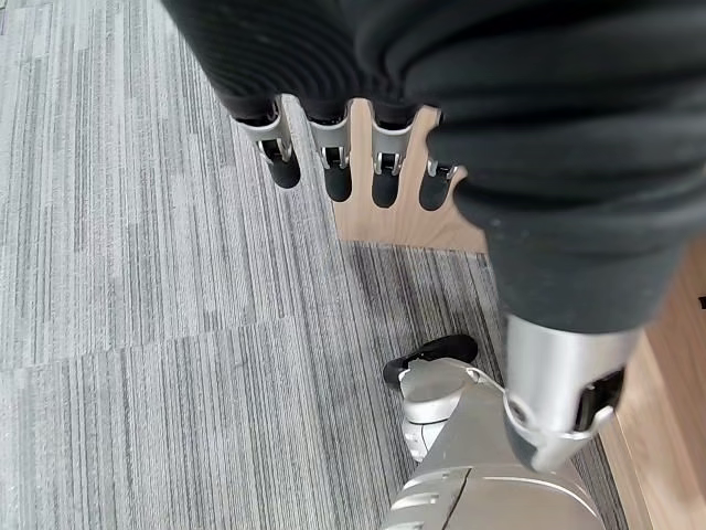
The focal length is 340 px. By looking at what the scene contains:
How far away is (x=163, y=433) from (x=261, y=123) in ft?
2.169

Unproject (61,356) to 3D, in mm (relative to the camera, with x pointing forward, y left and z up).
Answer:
(648, 558, -132)

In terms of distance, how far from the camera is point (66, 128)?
793 mm

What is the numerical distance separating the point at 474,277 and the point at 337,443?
402mm

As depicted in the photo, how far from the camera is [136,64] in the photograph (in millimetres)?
844

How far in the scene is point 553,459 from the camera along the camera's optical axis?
0.085 meters

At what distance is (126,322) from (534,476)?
72.3cm

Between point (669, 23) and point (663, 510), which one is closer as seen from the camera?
point (669, 23)

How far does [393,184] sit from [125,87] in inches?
37.64

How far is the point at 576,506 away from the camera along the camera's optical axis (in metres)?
0.170

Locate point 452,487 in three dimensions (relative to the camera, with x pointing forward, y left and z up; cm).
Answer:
(19.1, -5.0, -11.0)

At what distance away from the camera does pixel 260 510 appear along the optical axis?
22.85 inches

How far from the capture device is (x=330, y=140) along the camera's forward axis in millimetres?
152

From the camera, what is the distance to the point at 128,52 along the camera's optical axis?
85.4 cm

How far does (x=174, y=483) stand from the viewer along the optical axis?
23.27 inches

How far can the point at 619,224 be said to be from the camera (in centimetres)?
5.0

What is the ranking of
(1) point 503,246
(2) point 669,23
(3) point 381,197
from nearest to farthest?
(2) point 669,23 → (1) point 503,246 → (3) point 381,197

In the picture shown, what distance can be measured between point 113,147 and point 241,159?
29.0 centimetres

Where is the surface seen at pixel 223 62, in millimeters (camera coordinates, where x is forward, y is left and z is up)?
(75, 30, 48)

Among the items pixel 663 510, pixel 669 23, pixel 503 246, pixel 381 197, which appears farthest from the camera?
pixel 663 510

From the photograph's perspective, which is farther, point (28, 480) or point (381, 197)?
point (28, 480)

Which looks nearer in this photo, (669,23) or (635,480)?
(669,23)

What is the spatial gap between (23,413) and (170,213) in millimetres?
445
